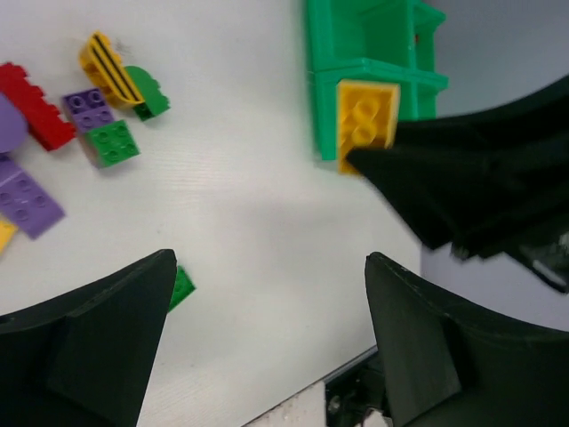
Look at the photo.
The horizontal offset in the image from the tool tip to the yellow lego located at (368, 104) is fifty-three millimetres right.
To grasp the green square brick located at (113, 142), the jaws have to slide left.
Measured at the fingertips, my distance to the red lego located at (52, 132) is two hundred fifteen millimetres.
